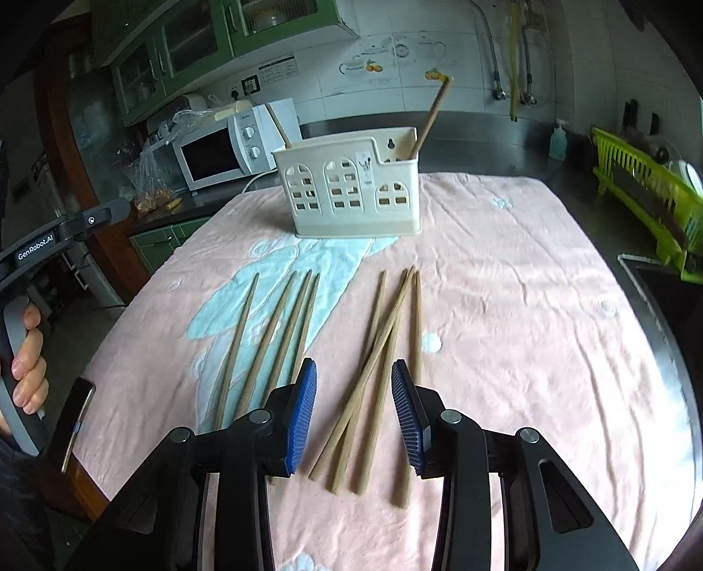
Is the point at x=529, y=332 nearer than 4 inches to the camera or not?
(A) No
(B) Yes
A
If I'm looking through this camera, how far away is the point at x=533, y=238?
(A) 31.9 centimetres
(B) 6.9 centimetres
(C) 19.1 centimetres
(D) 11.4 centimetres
A
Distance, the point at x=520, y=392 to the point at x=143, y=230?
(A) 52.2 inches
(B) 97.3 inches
A
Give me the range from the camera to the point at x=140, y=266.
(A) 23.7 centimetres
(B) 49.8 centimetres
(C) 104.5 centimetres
C
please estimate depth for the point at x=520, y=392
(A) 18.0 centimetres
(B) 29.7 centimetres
A
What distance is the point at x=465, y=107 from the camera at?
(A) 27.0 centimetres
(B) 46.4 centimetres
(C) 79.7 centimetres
C
